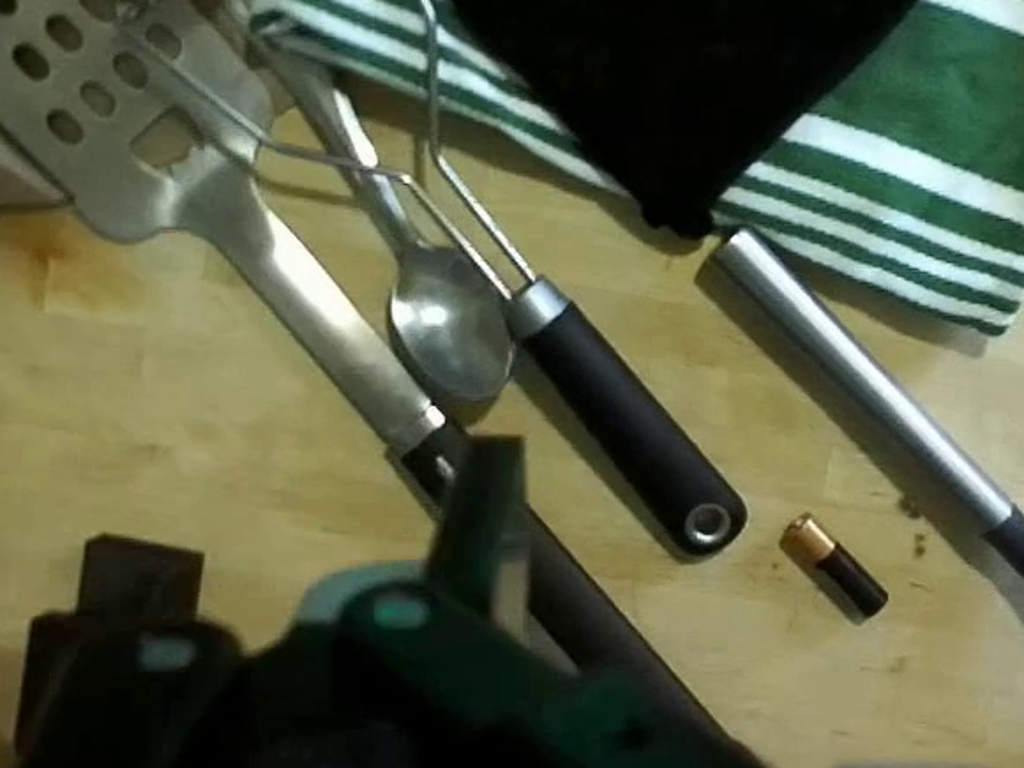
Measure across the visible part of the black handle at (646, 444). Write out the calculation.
Actual size ≈ 13.0 cm
Opposite edges: (523, 290), (726, 544)
Size in the image = √((726 - 523)² + (544 - 290)²) = 325 px
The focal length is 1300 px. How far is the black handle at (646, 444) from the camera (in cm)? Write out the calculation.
Depth = focal length · actual size / size in the image = 1300 · 13.0 / 325 = 52.0 cm
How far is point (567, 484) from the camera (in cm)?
52.9
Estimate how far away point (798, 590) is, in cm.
53.6
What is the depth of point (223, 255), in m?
0.514
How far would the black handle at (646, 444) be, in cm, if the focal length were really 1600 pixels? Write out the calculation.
Depth = focal length · actual size / size in the image = 1600 · 13.0 / 325 = 64.0 cm
